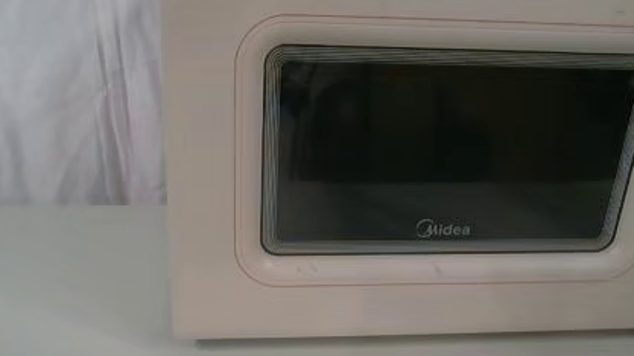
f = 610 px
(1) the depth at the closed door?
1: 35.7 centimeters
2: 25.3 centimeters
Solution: 1
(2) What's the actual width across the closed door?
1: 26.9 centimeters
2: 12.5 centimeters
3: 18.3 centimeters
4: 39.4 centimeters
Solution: 2
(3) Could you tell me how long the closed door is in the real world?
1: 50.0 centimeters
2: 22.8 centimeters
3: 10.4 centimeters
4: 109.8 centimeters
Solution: 2
